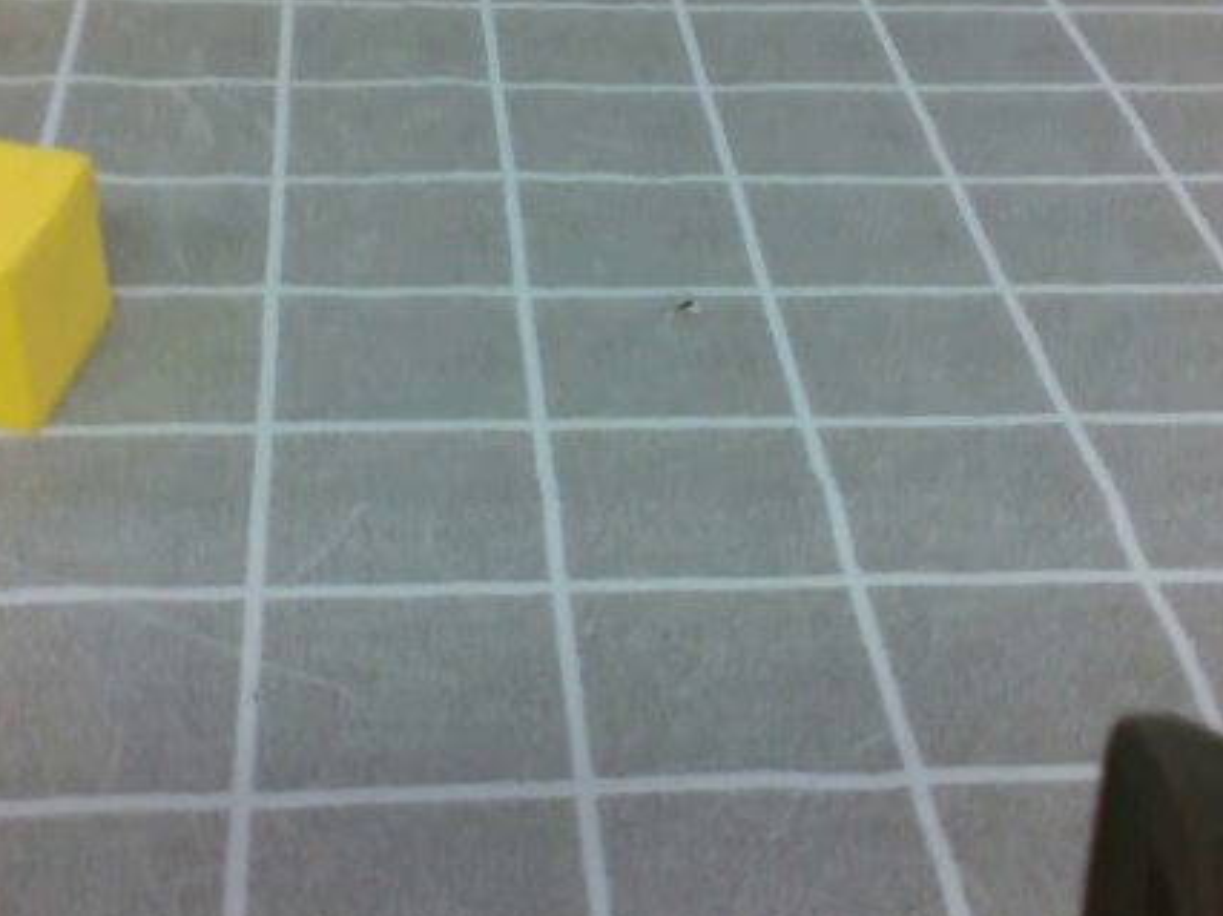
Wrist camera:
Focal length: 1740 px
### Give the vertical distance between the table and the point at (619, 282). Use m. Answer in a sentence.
It's 0.000 metres up.

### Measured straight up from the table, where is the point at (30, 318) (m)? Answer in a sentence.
Its height is 0.021 metres.

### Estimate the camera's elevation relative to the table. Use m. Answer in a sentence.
It's 0.206 metres up.

